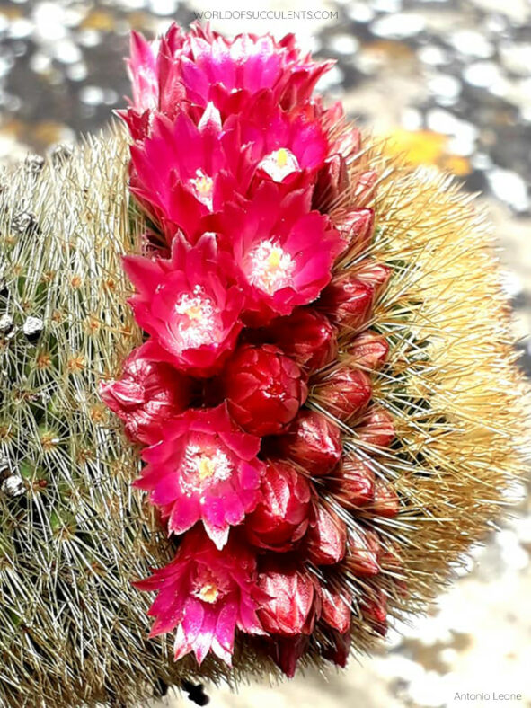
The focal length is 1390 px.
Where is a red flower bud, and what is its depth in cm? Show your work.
Pixel: (146, 396)
Edge pixels: (136, 441), (155, 361)
Apparent span = sqrt((155 - 136)**2 + (441 - 361)**2) = 82 px
Real span ~ 1.2 cm
Depth = focal length * real span / apparent span = 1390 * 1.2 / 82 = 20.3 cm
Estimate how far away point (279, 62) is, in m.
0.216
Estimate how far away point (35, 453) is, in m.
0.203
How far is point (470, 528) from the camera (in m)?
0.222
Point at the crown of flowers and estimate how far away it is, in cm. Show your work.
Pixel: (253, 349)
Edge pixels: (231, 43), (285, 672)
Apparent span = sqrt((285 - 231)**2 + (672 - 43)**2) = 631 px
Real span ~ 9.0 cm
Depth = focal length * real span / apparent span = 1390 * 9.0 / 631 = 19.8 cm
